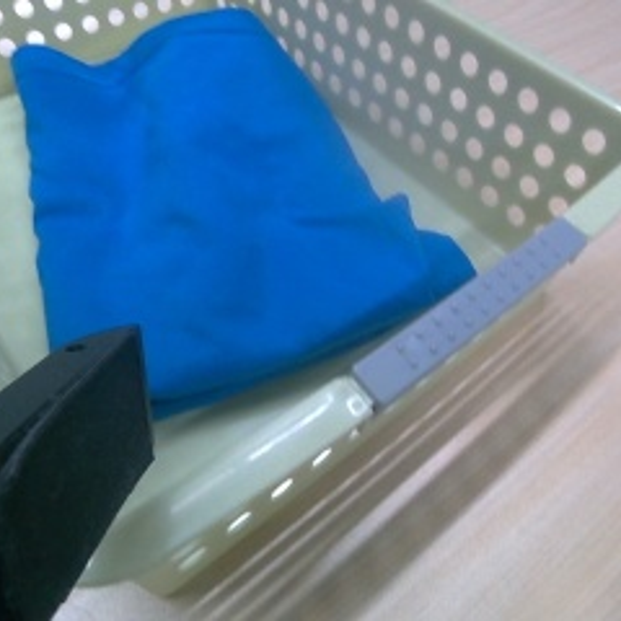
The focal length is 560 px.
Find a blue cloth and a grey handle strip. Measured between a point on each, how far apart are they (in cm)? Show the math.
Blue cloth: at (223, 239), depth ≈ 21.2 cm
Grey handle strip: at (441, 332), depth ≈ 12.8 cm
Offset in the image plane ≈ 7.5 cm
Depth offset = 21.2 - 12.8 = 8.4 cm
Total distance = sqrt(offset in the image plane^2 + depth offset^2) = sqrt(7.5^2 + 8.4^2) = 11.3 cm
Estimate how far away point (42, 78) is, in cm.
26.5
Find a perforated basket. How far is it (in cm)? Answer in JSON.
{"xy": [518, 156], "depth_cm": 22.7}
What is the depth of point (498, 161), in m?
0.236
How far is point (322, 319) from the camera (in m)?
0.198
